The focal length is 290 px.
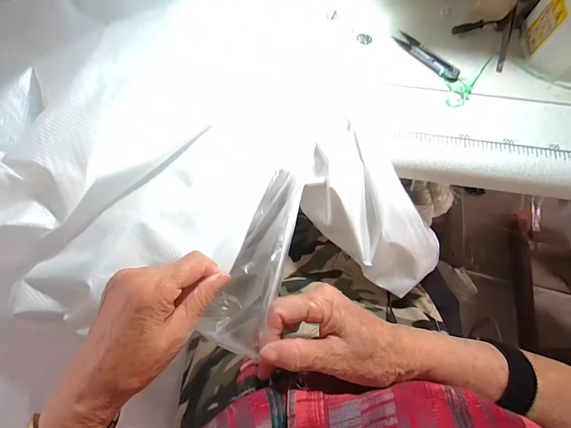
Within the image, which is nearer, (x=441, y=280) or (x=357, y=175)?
(x=357, y=175)

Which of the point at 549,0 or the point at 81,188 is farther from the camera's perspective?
the point at 549,0

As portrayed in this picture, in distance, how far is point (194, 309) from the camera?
0.731ft

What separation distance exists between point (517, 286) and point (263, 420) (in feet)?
2.965

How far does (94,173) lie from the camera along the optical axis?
0.253 m

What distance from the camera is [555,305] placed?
0.822 m

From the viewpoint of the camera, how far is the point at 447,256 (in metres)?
0.835

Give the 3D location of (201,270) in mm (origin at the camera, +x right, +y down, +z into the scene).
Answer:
(-63, 42, 221)

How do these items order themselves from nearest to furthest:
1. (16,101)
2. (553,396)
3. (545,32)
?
(553,396) → (16,101) → (545,32)

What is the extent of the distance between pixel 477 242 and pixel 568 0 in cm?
70.6

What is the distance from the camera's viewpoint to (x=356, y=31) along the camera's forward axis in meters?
0.374

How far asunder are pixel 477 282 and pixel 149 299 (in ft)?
3.051

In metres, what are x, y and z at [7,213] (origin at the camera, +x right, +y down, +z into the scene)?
(-0.229, -0.001, 0.243)

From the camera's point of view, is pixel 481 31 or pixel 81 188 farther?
pixel 481 31

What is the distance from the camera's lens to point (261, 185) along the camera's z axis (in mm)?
282

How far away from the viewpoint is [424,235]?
0.312 metres

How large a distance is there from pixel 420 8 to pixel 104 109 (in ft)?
1.381

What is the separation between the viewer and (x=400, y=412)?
0.673 ft

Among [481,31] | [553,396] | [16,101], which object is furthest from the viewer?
[481,31]

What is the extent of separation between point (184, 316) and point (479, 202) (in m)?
0.957

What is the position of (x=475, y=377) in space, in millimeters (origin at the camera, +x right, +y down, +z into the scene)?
(148, 127, 222)

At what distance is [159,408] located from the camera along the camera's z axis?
41.6 cm

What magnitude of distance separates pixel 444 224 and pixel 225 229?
792 millimetres
